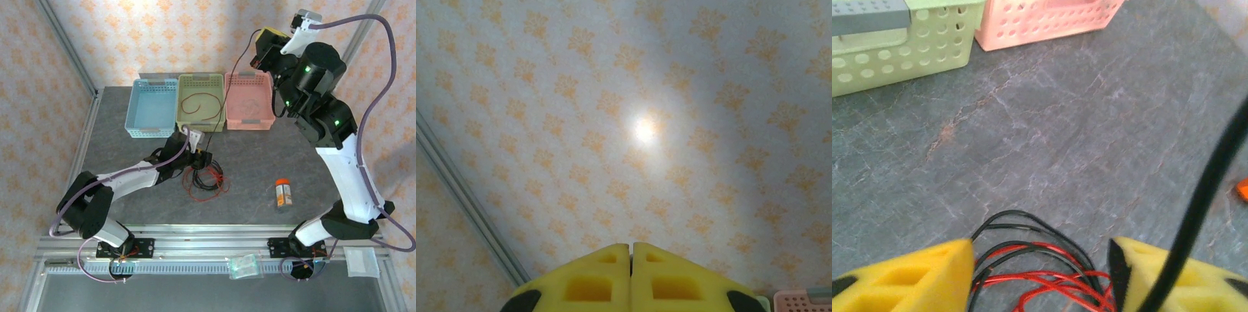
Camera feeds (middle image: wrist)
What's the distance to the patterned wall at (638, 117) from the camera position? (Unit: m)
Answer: about 0.571 metres
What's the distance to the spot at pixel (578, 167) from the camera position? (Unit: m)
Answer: about 0.673 metres
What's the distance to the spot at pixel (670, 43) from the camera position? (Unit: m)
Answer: about 0.490 metres
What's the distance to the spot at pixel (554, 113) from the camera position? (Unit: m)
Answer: about 0.628 metres
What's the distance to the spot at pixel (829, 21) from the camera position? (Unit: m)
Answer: about 0.406 metres
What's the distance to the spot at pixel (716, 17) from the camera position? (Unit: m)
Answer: about 0.451 metres
